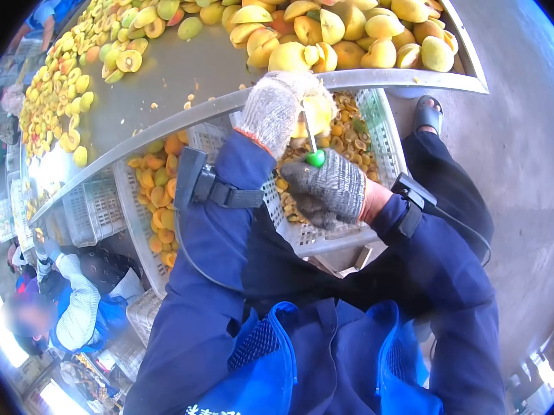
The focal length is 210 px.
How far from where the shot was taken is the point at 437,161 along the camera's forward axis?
1.265ft

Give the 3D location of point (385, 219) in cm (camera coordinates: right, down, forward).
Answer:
(13.7, 1.5, 24.5)

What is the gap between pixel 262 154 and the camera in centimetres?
22.1

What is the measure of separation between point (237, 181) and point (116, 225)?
36.64 inches

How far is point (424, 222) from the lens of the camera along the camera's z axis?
9.02 inches

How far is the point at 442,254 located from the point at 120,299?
1.09 m

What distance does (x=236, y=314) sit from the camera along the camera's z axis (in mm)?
271

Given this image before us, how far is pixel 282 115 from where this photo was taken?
0.627ft

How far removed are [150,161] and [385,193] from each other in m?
0.64

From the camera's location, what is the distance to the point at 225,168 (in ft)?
0.71

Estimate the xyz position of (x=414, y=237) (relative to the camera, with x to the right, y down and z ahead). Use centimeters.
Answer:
(17.3, 3.7, 22.8)

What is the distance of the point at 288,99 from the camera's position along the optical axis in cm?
18.3

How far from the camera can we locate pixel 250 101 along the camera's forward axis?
0.20 metres

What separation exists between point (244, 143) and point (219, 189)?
0.06 meters

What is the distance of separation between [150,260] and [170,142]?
406 mm

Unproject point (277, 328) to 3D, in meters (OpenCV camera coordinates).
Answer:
(0.000, 0.142, 0.221)

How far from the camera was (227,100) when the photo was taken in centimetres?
27.8
